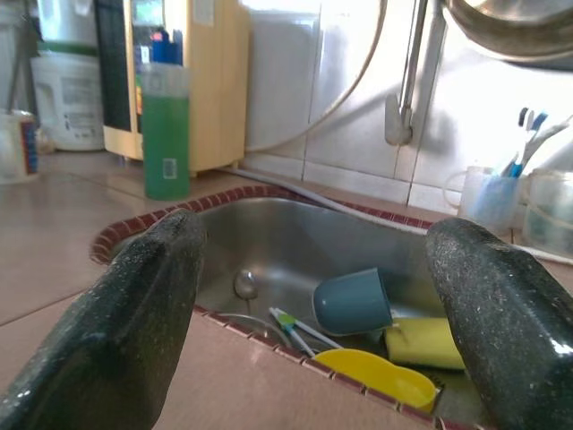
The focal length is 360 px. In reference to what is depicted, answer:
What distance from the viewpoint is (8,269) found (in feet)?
0.947

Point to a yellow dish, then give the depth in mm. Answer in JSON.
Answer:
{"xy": [380, 371], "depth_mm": 364}

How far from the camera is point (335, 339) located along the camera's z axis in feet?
1.591

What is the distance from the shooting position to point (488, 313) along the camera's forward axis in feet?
0.235

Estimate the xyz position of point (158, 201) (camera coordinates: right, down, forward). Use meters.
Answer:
(-0.173, -0.012, 0.480)

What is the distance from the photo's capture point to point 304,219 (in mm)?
570

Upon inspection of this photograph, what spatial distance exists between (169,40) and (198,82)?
86mm

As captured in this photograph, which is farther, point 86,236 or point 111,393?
point 86,236

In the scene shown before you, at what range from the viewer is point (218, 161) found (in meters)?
0.603

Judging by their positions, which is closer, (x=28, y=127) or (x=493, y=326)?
(x=493, y=326)

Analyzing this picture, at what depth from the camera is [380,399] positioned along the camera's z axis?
0.198 meters

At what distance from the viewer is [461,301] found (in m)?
0.083

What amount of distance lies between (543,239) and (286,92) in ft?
1.450

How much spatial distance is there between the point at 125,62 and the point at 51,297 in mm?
435

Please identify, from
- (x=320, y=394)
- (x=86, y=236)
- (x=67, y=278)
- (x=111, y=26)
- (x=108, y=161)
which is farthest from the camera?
(x=108, y=161)

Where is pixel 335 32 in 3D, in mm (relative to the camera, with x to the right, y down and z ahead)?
(76, -284, 576)

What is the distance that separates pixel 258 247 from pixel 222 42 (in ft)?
1.065

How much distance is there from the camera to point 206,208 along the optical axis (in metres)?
0.505

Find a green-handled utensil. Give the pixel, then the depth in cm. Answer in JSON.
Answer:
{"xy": [291, 325], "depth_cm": 50.5}
